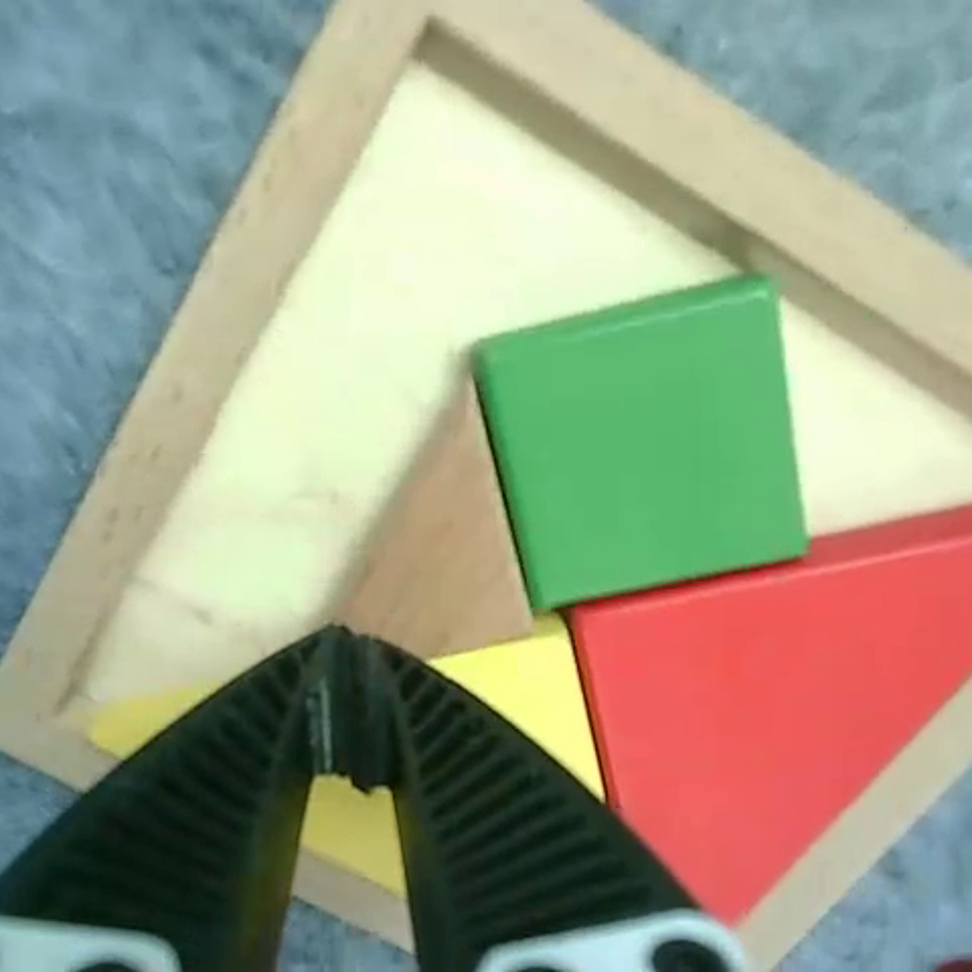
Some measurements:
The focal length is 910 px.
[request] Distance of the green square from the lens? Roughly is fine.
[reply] 0.11 m
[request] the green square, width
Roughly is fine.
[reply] 0.03 m
